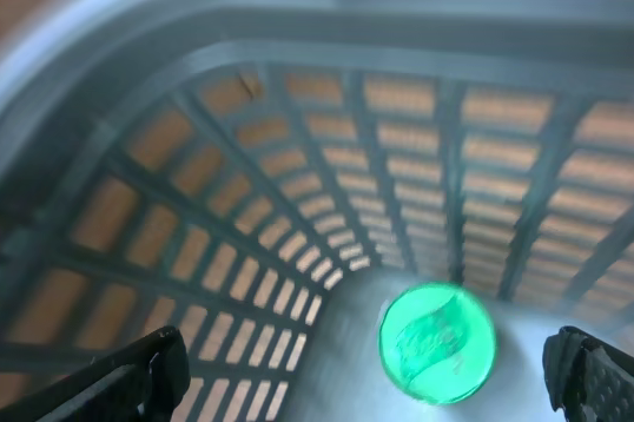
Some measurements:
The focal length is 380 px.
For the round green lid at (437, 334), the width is 6.4 cm.
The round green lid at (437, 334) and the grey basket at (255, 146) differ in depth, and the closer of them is the grey basket.
